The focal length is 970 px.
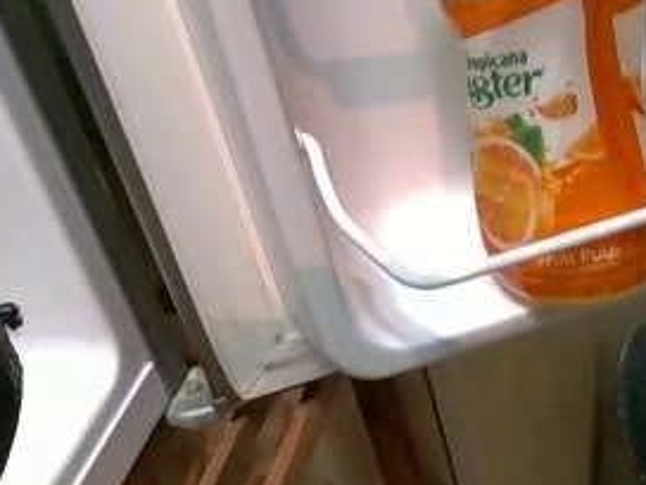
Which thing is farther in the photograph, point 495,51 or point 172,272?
point 172,272

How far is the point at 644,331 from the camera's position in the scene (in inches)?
3.95

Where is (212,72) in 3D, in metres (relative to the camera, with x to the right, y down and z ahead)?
(-0.032, -0.049, 0.279)

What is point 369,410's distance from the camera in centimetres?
52.6

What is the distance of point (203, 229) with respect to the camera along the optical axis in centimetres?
34.4

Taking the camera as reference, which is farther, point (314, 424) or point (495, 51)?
point (314, 424)

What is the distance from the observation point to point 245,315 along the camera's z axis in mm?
364

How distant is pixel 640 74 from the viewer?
274 mm

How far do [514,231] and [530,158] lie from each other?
0.082ft

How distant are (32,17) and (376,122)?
12.2 centimetres

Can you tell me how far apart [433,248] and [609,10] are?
0.300 ft

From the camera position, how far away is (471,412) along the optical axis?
1.818 ft

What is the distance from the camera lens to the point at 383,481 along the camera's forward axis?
56.2 centimetres

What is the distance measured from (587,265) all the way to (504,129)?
0.048 m

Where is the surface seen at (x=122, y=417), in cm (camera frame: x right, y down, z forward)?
(-7.9, 7.0, 37.7)

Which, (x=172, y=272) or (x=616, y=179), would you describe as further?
(x=172, y=272)

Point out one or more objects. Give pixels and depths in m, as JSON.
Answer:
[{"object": "orange juice bottle", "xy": [547, 84], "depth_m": 0.269}, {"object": "door shelf", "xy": [533, 250], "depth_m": 0.287}]

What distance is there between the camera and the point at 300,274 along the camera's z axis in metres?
0.289
